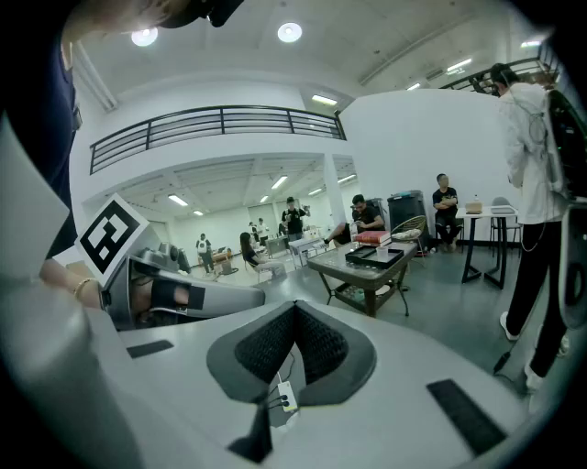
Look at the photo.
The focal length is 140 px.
(1) How far is the surface at (293, 233) from where the picture was taken in metres?
Solution: Approx. 3.13 meters
(2) Determine whether the surface at (226, 194) or the surface at (387, 212) is closer to the camera.
Solution: The surface at (387, 212)
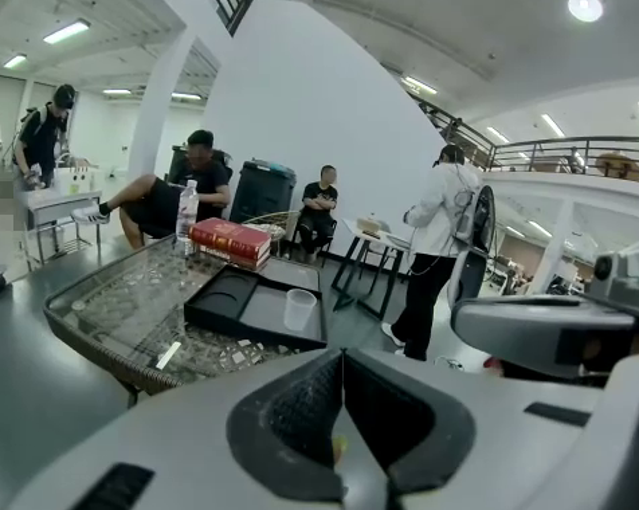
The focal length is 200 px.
(3) How far is the surface at (198, 187) from where the picture was taken in metres?
Solution: Approx. 1.39 meters
(4) Determine whether the surface at (240, 146) or the surface at (463, 95) is closer to the camera.
Solution: The surface at (240, 146)
